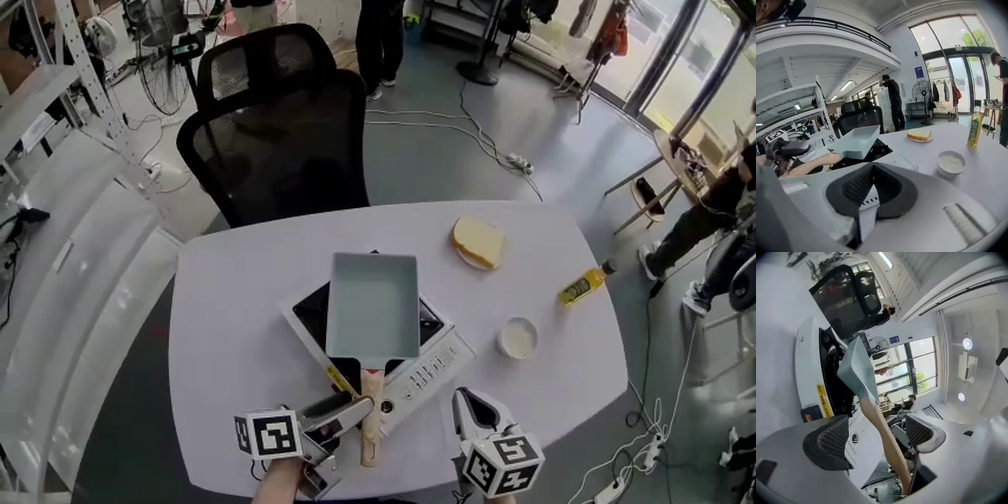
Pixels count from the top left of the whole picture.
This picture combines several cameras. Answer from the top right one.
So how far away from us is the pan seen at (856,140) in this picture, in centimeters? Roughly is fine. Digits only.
31
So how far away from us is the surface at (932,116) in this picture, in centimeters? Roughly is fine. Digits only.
267
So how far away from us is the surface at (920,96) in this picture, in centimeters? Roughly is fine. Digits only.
265
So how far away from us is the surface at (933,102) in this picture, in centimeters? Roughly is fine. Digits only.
239
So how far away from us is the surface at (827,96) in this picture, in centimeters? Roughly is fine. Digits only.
374
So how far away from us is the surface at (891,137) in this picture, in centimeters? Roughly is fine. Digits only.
49
